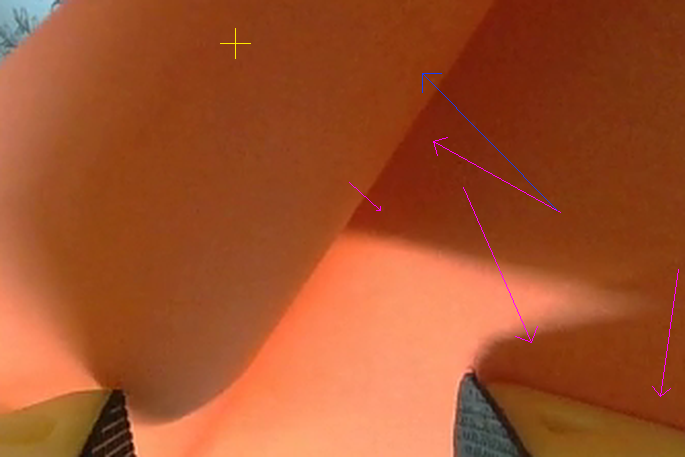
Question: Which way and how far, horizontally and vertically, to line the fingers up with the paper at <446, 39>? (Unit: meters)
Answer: right 0.013, then up 0.047

